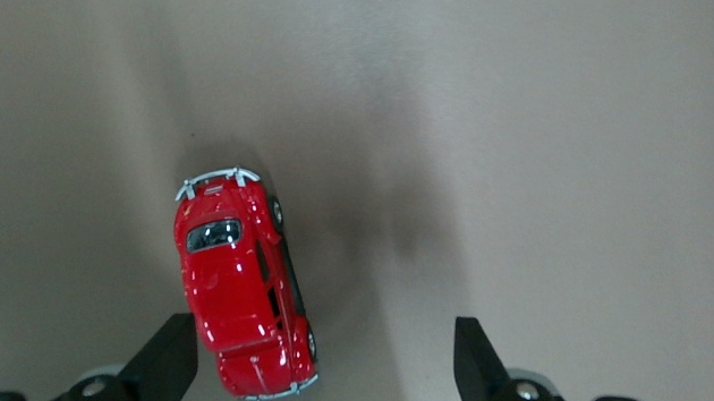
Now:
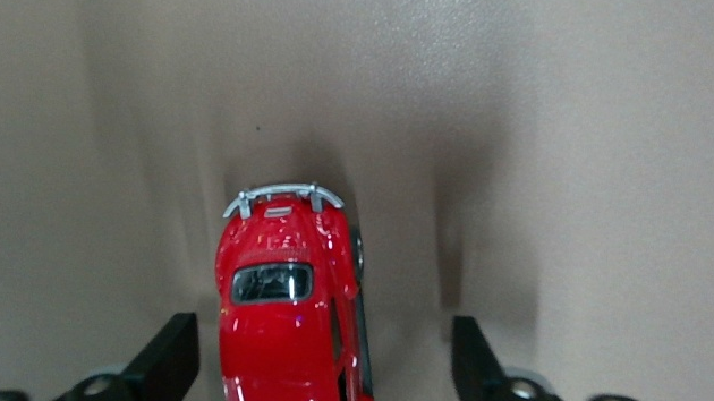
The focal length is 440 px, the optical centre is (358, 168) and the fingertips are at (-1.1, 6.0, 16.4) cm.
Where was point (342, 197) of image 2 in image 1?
[259, 173]
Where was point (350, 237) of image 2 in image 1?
[268, 201]
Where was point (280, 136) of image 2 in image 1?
[210, 138]
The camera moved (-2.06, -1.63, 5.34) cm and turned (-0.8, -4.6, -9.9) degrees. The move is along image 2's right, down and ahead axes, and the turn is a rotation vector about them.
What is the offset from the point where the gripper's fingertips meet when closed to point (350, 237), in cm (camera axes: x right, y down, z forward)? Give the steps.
Match in image 1: (268, 201)
Lens distortion: small
Without the rotation = (268, 201) rotated by (0.8, 4.6, 9.9) degrees = (300, 182)
Shift in y = 182 - 237 = -55 px
Pixels from centre = 182 - 168 = 14 px
Depth = (focal length * move down - pixels from centre * move ahead) / shift = (440 * (-1.63) - 14 * 5.34) / (-55) = (-717.2 - 74.76) / (-55) = -791.96 / (-55) = 14.4 cm
Right of the camera = (x - centre x) * depth / focal length = (350 - 358) * 14.4 / 440 = -0.3 cm
Down from the camera = (y - centre y) * depth / focal length = (237 - 168) * 14.4 / 440 = 2.3 cm
Offset = (right, down, depth) - fingertips = (-0.3, 2.3, 14.4) - (-1.1, 6.0, 16.4) = (0.8, -3.7, -2.0) cm
If I closed now, would that point be between the fingertips? no
